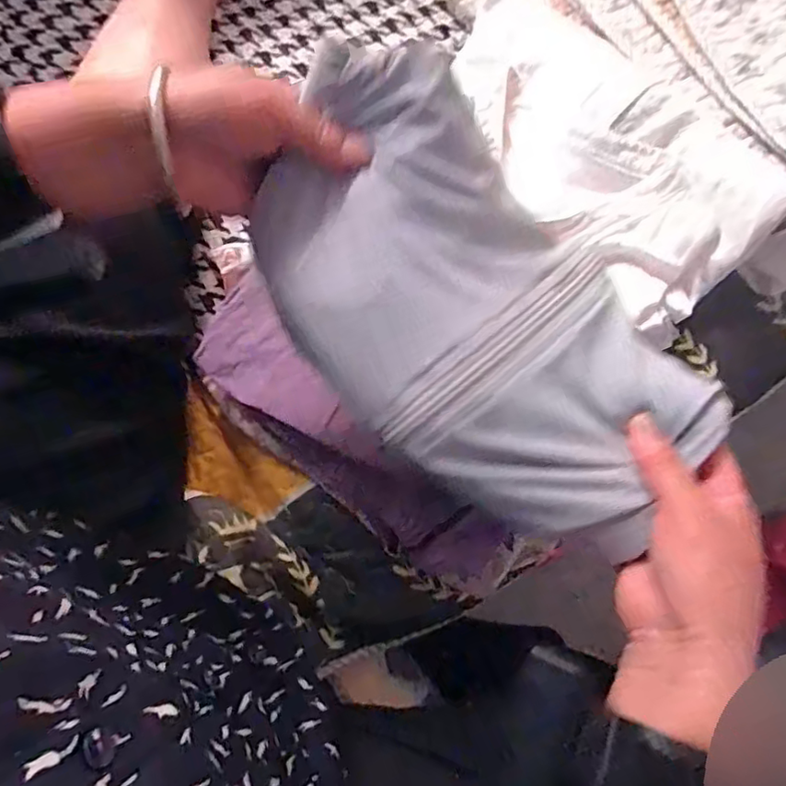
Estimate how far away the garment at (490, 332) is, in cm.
30.2
